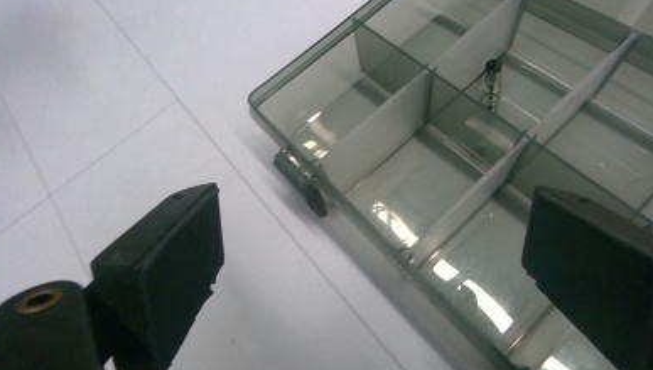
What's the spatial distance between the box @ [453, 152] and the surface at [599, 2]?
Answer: roughly 12.3 cm
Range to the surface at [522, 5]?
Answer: The depth is 16.8 cm.
